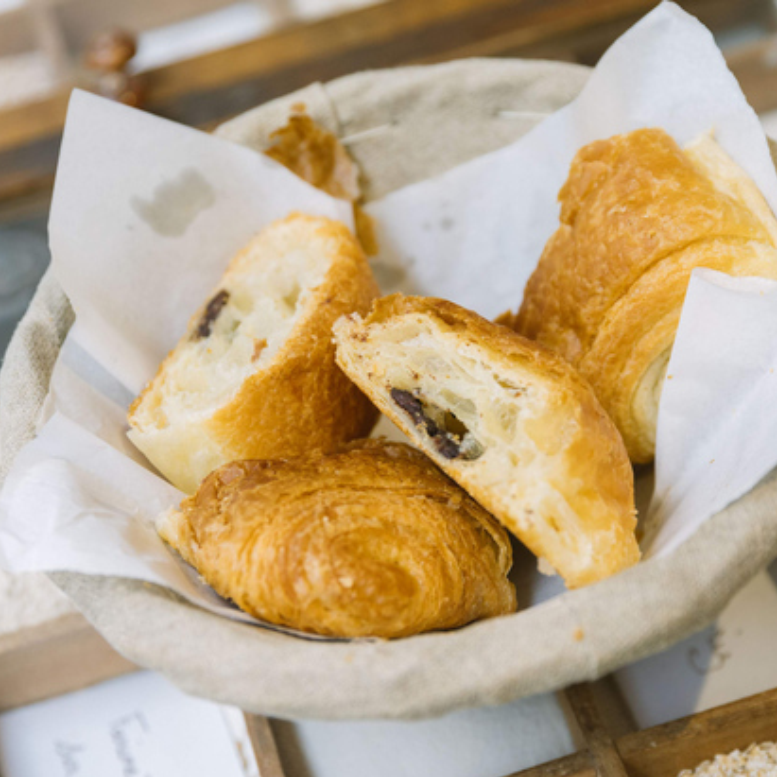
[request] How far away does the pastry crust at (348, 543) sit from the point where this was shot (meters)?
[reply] approx. 0.377 meters
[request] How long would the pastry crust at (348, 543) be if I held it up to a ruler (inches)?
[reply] approx. 3.5 inches
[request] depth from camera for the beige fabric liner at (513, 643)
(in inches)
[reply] approx. 14.2 inches
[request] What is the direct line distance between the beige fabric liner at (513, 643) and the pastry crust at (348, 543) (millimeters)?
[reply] approx. 49 millimeters
